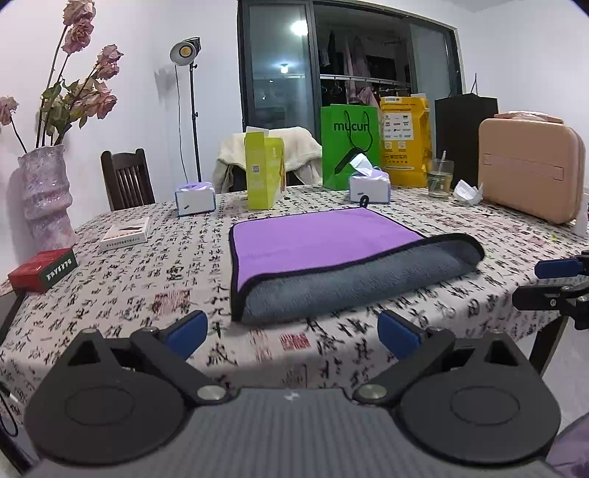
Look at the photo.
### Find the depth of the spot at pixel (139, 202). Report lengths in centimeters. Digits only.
116.7

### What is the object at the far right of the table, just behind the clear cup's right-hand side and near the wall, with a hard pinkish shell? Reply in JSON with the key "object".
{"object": "pink case"}

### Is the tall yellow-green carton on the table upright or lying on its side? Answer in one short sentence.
The yellow-green carton is standing upright.

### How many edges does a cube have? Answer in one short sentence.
A cube has twelve edges.

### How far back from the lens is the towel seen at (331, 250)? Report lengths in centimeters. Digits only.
37.5

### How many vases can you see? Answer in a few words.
Just one vase

